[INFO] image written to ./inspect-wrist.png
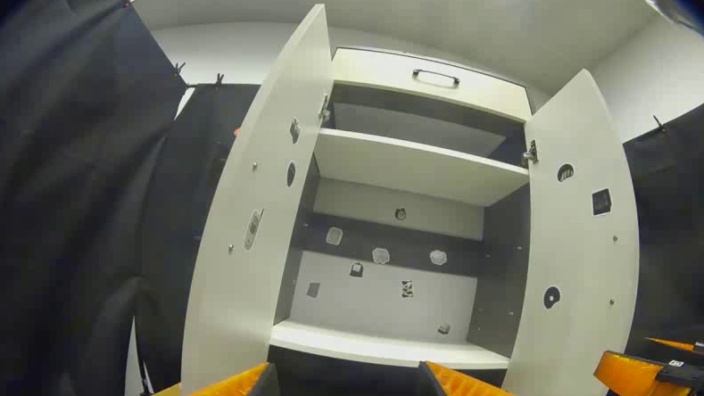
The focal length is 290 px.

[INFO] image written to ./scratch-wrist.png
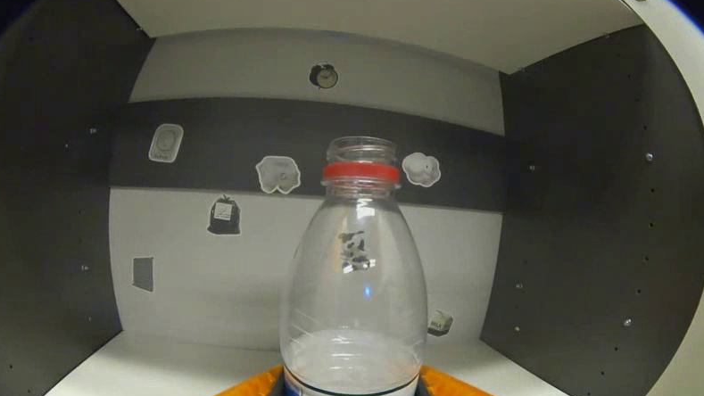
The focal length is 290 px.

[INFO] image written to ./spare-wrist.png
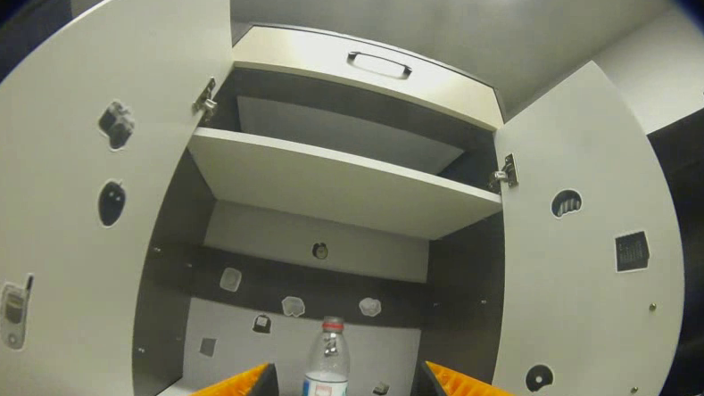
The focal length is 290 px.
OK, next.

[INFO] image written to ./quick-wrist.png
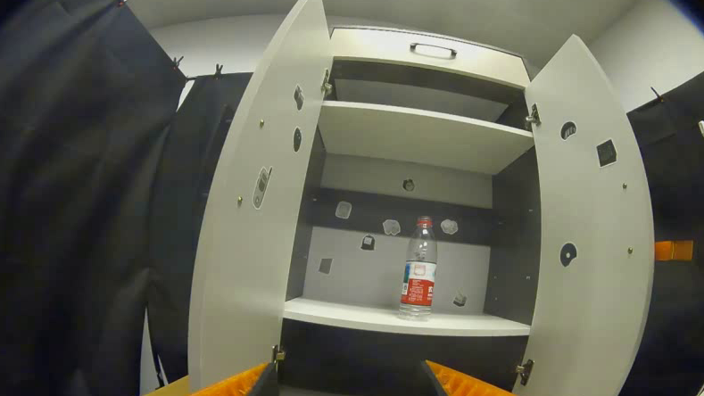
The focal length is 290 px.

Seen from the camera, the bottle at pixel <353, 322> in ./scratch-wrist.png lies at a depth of 8.6 cm.
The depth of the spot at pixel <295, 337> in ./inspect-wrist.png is 45.6 cm.
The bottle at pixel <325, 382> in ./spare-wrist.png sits 28.8 cm from the camera.
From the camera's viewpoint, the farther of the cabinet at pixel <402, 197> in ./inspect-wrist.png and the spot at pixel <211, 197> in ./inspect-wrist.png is the spot at pixel <211, 197> in ./inspect-wrist.png.
